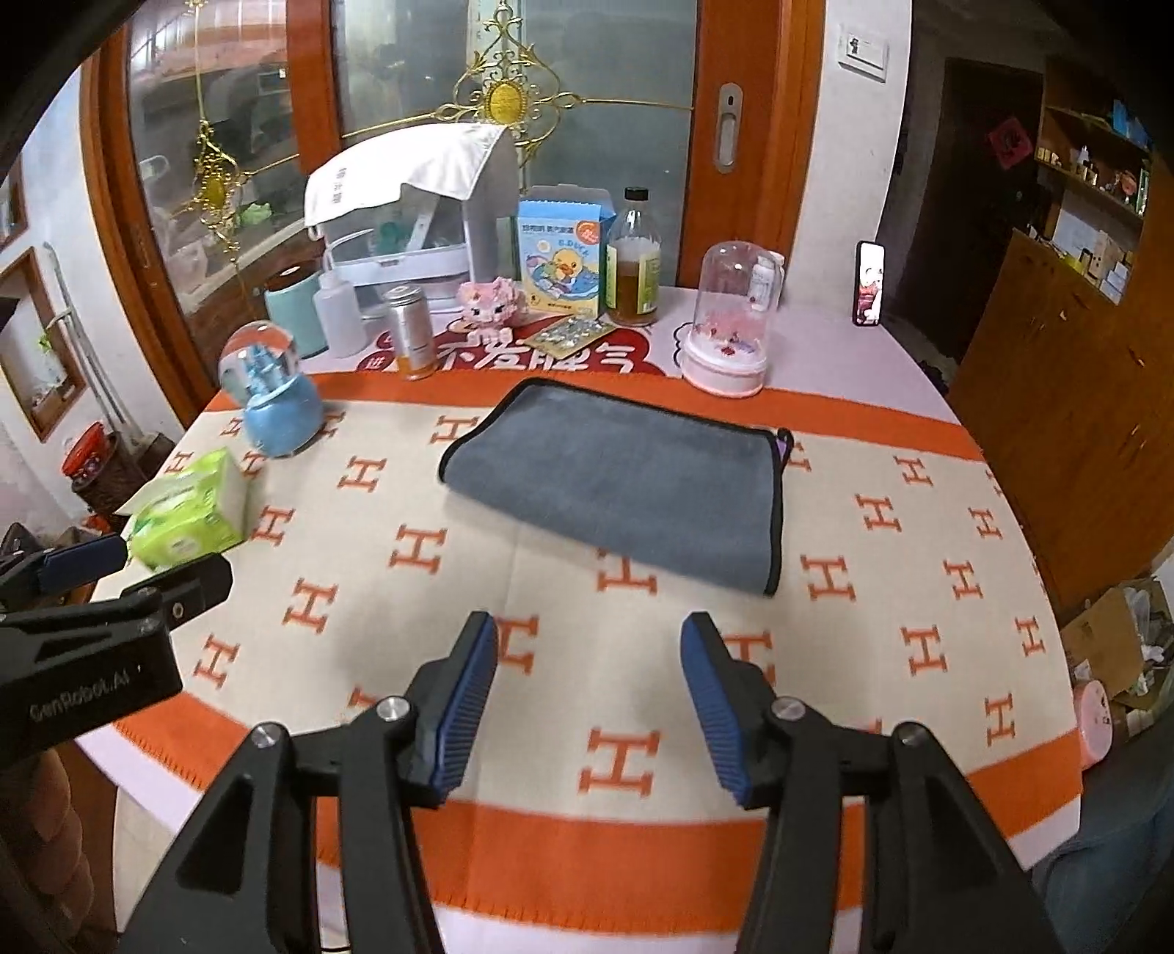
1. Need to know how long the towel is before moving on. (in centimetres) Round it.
Maybe 30 cm.
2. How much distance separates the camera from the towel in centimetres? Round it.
The towel sits about 40 cm away.
